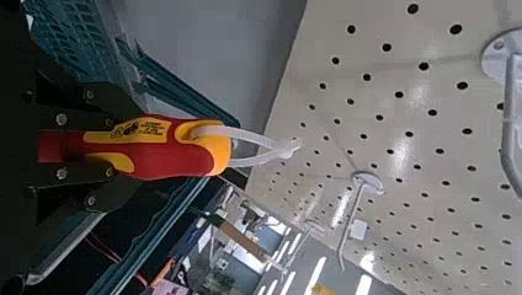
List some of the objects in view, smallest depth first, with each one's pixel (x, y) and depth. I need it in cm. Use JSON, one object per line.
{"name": "white pegboard", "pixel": [399, 91], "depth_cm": 21.0}
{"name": "metal pegboard hook", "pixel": [367, 182], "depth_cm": 29.9}

